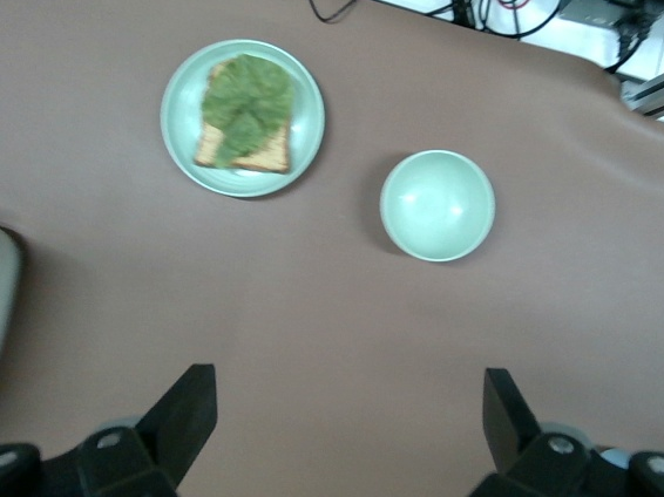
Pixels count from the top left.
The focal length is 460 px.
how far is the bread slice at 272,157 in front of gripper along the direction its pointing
For the fingertips to be even with the bread slice at 272,157, the arm must advance 416 mm.
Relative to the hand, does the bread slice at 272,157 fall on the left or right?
With the gripper as reference, the bread slice at 272,157 sits to the left.
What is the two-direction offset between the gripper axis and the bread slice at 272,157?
The alignment correction needed for the bread slice at 272,157 in the end effector's frame is 124 mm to the left and 105 mm up.
